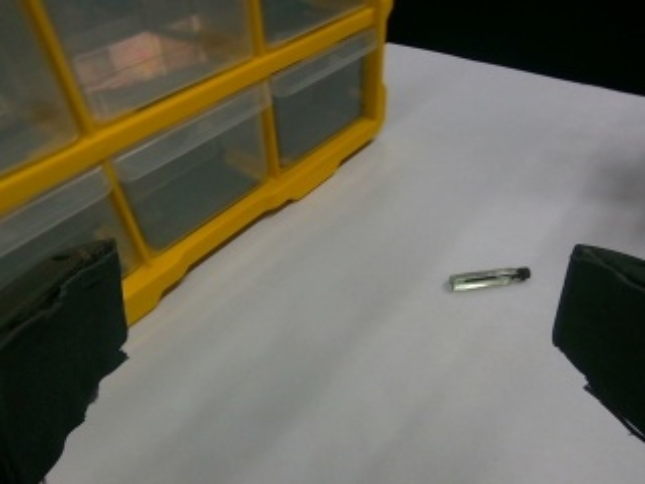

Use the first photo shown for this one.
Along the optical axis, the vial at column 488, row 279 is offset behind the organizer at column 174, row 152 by 4 cm.
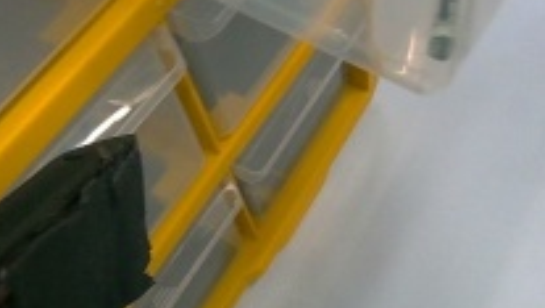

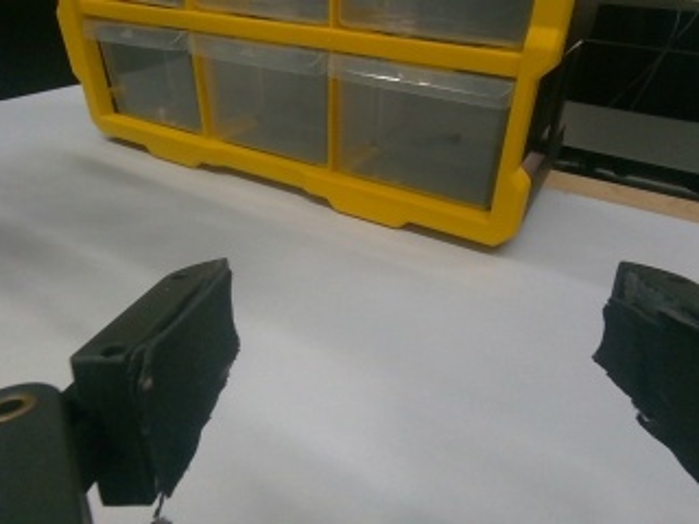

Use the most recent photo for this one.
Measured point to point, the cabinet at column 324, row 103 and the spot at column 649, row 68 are 145 cm apart.
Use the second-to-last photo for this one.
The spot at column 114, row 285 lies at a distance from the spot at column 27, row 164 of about 8 cm.
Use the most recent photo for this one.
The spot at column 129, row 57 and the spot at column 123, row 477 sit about 41 cm from each other.
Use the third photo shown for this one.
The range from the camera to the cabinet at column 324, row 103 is 32 cm.
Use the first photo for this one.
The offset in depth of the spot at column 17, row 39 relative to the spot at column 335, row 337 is -9 cm.
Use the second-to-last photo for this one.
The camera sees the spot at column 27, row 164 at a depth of 16 cm.
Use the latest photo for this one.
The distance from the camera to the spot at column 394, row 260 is 29 cm.
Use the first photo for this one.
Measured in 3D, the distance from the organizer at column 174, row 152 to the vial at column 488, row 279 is 21 cm.
